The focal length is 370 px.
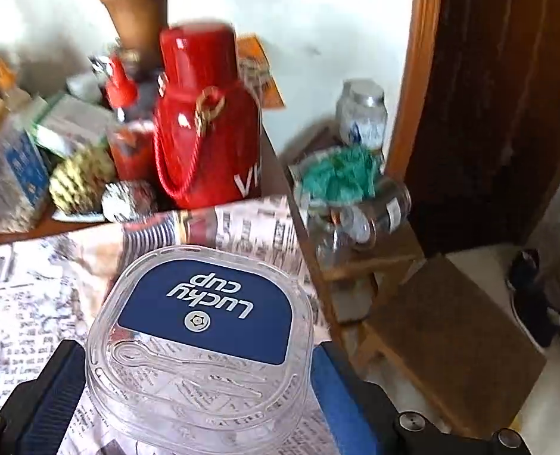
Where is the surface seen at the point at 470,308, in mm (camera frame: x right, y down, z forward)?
(382, 146, 641)

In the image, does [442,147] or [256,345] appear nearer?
[256,345]

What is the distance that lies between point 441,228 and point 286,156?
989 millimetres

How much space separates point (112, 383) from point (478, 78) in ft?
5.406

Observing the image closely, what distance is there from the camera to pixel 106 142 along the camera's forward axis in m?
0.433

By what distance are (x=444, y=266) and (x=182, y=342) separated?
699mm

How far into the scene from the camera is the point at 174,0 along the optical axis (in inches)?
19.89

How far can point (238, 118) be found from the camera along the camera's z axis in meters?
0.306

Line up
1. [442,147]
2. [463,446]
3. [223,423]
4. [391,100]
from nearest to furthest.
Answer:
[463,446], [223,423], [391,100], [442,147]

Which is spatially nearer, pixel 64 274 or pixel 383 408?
pixel 383 408

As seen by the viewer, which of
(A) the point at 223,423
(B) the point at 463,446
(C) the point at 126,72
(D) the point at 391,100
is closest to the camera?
(B) the point at 463,446

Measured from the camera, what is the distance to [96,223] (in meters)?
0.390

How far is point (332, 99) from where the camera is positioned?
72.4 centimetres

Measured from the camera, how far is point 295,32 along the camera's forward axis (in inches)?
23.71

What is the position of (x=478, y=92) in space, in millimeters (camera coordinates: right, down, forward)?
(874, -569, 1328)

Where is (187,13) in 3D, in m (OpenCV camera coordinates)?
(-0.133, -0.363, 0.528)

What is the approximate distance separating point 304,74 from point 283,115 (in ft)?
0.321

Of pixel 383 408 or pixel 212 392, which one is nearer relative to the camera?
pixel 383 408

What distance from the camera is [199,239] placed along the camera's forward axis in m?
0.373

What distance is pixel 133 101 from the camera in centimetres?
33.3

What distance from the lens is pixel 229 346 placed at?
11.5 cm

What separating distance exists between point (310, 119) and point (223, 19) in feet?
0.911

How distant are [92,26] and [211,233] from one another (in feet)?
1.413
